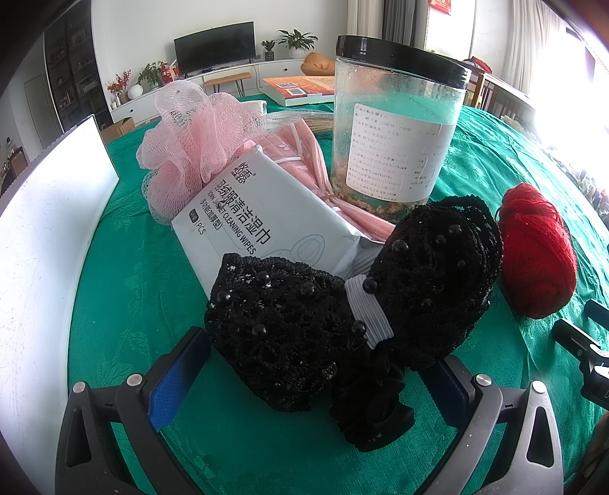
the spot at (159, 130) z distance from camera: 94 millimetres.
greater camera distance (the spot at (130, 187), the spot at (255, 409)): The spot at (130, 187).
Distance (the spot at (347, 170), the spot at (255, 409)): 131 millimetres.
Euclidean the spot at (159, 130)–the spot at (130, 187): 132 millimetres.
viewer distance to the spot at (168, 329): 100 millimetres.
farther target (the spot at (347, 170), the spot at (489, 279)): The spot at (347, 170).
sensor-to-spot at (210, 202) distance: 114 millimetres.
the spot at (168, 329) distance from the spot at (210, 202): 69 millimetres.
